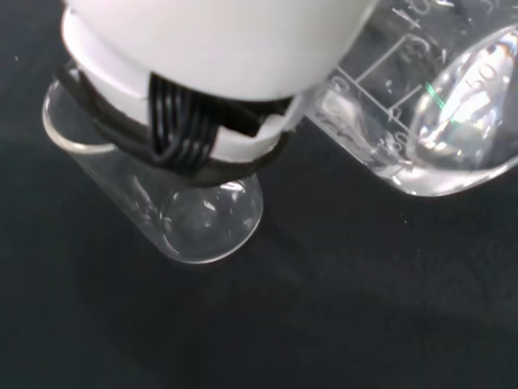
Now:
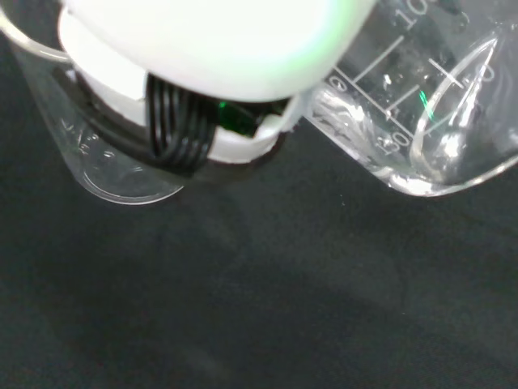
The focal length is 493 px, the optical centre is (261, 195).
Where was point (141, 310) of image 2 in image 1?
[223, 355]
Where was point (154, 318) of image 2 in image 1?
[235, 360]
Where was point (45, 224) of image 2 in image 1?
[139, 293]
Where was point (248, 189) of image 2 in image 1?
[308, 227]
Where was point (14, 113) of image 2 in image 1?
[110, 207]
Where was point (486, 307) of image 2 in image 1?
out of view
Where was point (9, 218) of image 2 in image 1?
[112, 293]
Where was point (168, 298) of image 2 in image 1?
[246, 341]
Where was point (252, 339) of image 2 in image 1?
[329, 370]
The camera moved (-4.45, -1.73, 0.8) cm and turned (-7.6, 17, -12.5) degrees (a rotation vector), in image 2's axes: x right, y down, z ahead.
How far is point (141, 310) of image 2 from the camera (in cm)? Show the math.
Match in image 1: (223, 355)
Lens distortion: small
With the camera's turn undone = (223, 355) rotated by (7.6, -17, 12.5) degrees = (43, 266)
Shift in x = 43 - 141 = -98 px
Pixels from centre = 43 - 261 = -218 px
Depth = (focal length * move right - pixels from centre * move ahead) / shift = (493 * (-4.45) - (-218) * 0.8) / (-98) = (-2193.85 - (-174.4)) / (-98) = -2019.45 / (-98) = 20.6 cm
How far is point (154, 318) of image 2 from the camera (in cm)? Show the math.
Match in image 1: (235, 360)
Lens distortion: small
With the camera's turn undone = (235, 360) rotated by (7.6, -17, 12.5) degrees = (56, 273)
Shift in x = 56 - 154 = -98 px
Pixels from centre = 56 - 261 = -205 px
Depth = (focal length * move right - pixels from centre * move ahead) / shift = (493 * (-4.45) - (-205) * 0.8) / (-98) = (-2193.85 - (-164)) / (-98) = -2029.85 / (-98) = 20.7 cm
